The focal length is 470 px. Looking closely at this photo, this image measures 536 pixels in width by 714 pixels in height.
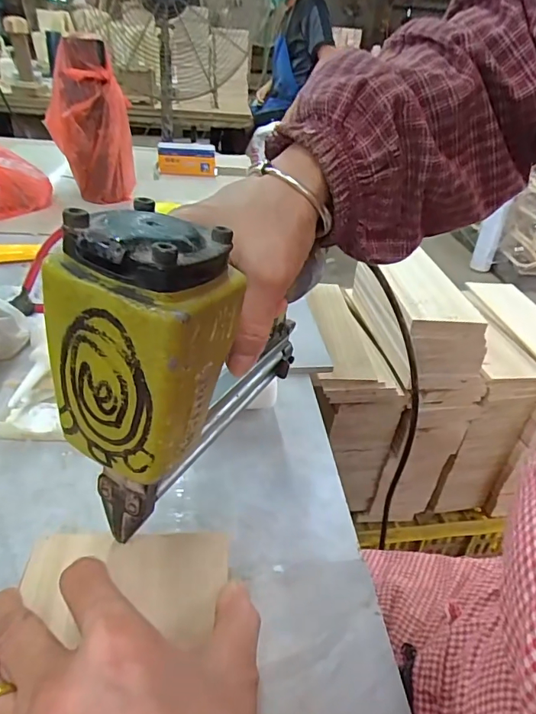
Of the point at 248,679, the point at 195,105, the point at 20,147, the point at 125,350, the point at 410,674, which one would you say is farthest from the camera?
the point at 195,105

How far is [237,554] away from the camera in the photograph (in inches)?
12.94

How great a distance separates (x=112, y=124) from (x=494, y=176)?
73.5 cm

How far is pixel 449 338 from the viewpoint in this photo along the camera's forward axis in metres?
0.61

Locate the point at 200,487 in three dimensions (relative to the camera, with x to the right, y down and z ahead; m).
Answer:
(-0.053, 0.103, 0.373)

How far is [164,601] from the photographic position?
0.23 meters

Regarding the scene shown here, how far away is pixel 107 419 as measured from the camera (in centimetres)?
18.1

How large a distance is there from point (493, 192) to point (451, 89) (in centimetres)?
7.6

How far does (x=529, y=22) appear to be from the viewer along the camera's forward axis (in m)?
0.24

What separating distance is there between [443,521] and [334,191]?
0.77m

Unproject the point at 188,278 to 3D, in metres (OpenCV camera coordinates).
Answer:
(-0.027, -0.026, 0.157)

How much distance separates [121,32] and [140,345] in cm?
266.8

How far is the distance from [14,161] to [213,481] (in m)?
0.73

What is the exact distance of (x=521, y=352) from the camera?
725 mm

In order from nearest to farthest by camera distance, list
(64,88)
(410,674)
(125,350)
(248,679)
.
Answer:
(125,350), (248,679), (410,674), (64,88)

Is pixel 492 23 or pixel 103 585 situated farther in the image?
pixel 492 23

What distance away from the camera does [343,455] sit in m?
0.71

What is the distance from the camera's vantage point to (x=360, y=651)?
0.28 metres

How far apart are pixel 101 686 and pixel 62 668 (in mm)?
18

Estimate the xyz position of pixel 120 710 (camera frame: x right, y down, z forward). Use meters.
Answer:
(-0.047, 0.114, 0.152)

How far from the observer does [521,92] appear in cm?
25.0

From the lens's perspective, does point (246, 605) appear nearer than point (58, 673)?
No
